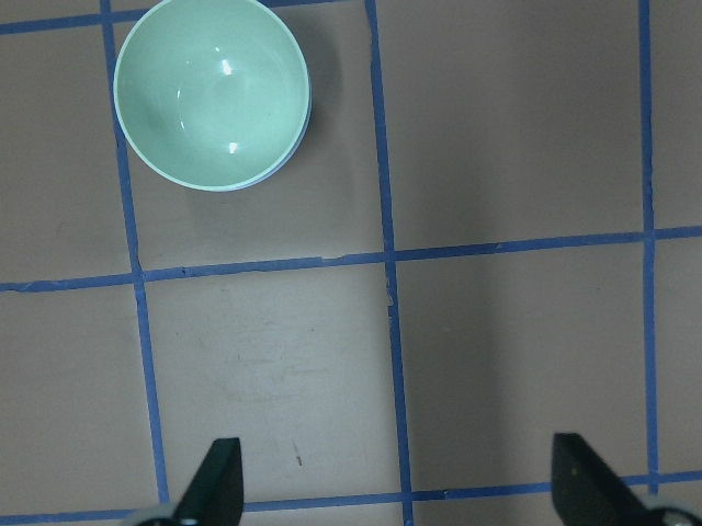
Question: Which one is closer up, the spot at (200, 498) or the spot at (21, 137)?
Answer: the spot at (200, 498)

Question: What's the distance to the spot at (280, 136) from the camera position, in mm?
Answer: 452 millimeters

Question: Please report the distance between the lens and the spot at (517, 22). [mm]
Answer: 457 millimeters

Question: Depth of the spot at (676, 91) from the viewer, in mm?
Answer: 457 millimeters

